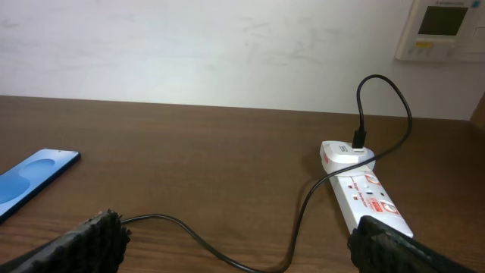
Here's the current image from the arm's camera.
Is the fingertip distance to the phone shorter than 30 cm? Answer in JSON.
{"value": false}
